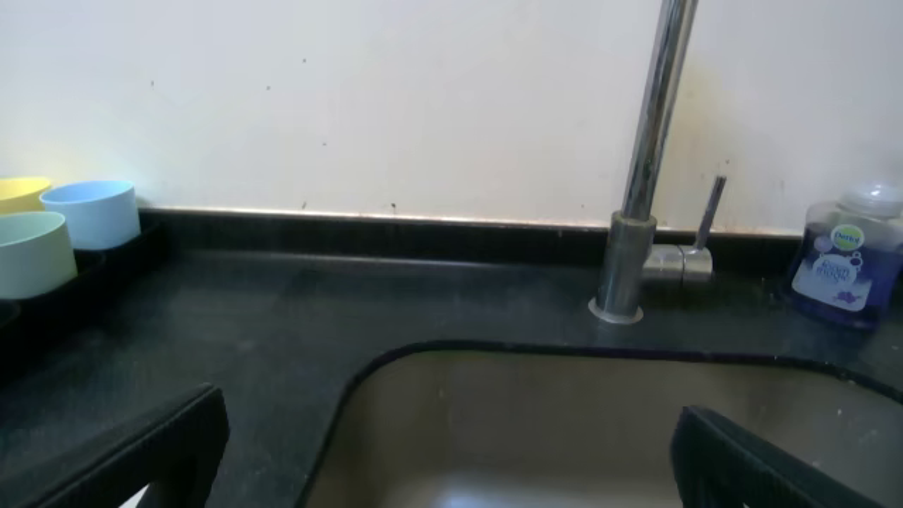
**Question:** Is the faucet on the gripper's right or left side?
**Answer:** right

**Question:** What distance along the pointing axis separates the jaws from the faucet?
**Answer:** 0.30 m

